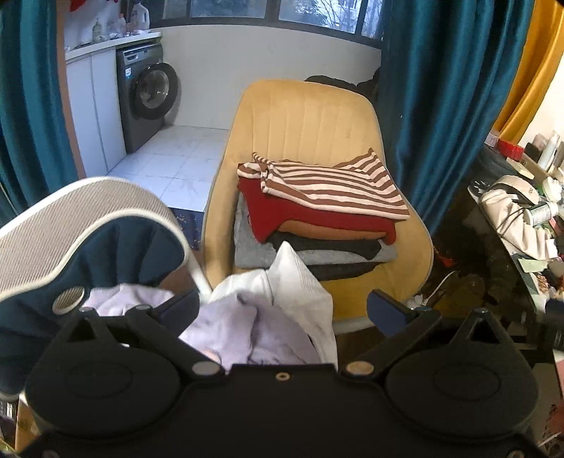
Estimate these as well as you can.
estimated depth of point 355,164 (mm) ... 775
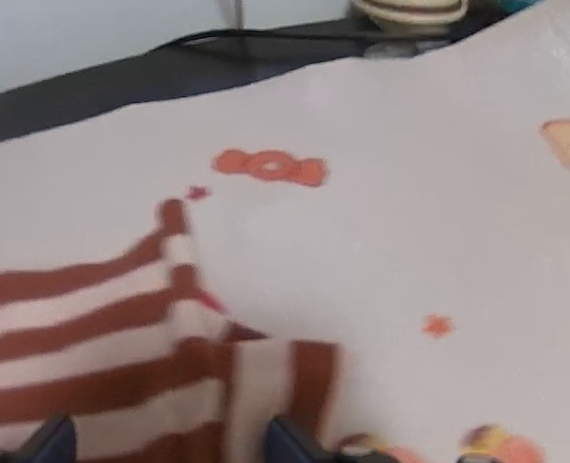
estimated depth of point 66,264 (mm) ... 253
